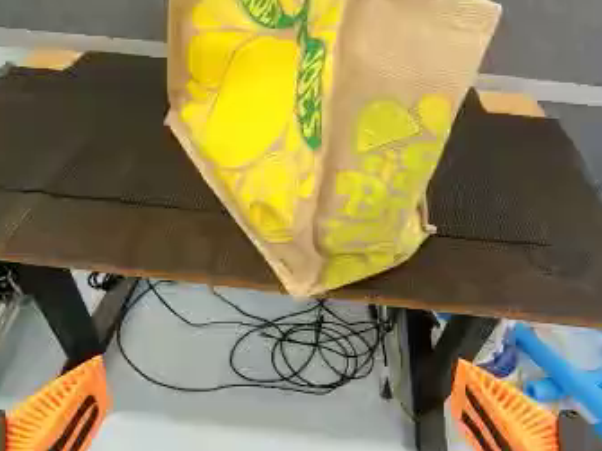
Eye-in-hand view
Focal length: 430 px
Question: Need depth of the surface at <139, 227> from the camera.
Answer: 53.3 centimeters or so.

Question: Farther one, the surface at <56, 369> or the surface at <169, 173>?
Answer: That would be the surface at <56, 369>.

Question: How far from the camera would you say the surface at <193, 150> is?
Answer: Around 65.9 centimeters.

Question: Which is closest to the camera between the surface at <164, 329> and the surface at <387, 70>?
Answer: The nearer one is the surface at <387, 70>.

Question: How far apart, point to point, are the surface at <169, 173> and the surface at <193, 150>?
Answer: Just about 5.3 centimeters.

